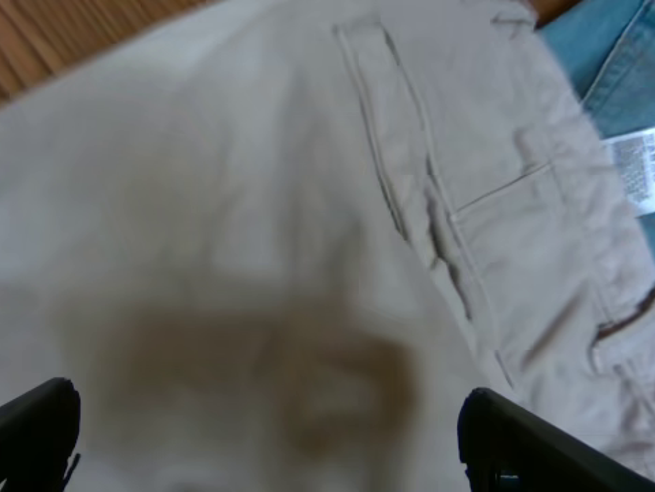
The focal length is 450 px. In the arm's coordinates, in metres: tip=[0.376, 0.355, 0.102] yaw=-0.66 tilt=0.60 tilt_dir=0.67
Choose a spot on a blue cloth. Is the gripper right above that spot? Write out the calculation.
Blue cloth: pixel (628, 43)
Where the gripper would land: (247, 374)
Error right in the image ≈ 0.187 m
Error up in the image ≈ 0.150 m
Image right, in the arm's axes = (cos(yaw), sin(yaw)) = (cos(-0.66), sin(-0.66)) = (0.790, -0.613)
Image up, in the arm's axes = (-sin(yaw), cos(yaw)) = (0.613, 0.790)
Move = error right × image right + error up × image up = 0.187 × (0.790, -0.613) + 0.150 × (0.613, 0.790) = (0.240, 0.004) m
Target = tip + move = (0.376, 0.355) + (0.240, 0.004) = (0.616, 0.359) m
Distance to move = √(0.240² + 0.004²) = 0.240 m
Lined up (within 0.02 m)? 0.240 ≥ 0.02, so no
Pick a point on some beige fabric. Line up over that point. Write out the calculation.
Beige fabric: pixel (285, 230)
Where the gripper would land: (247, 374)
Error right in the image ≈ 0.011 m
Error up in the image ≈ 0.045 m
Image right, in the arm's axes = (cos(yaw), sin(yaw)) = (cos(-0.66), sin(-0.66)) = (0.790, -0.613)
Image up, in the arm's axes = (-sin(yaw), cos(yaw)) = (0.613, 0.790)
Move = error right × image right + error up × image up = 0.011 × (0.790, -0.613) + 0.045 × (0.613, 0.790) = (0.036, 0.029) m
Target = tip + move = (0.376, 0.355) + (0.036, 0.029) = (0.412, 0.384) m
Distance to move = √(0.036² + 0.029²) = 0.046 m
Lined up to begin with (within 0.02 m)? 0.046 ≥ 0.02, so no
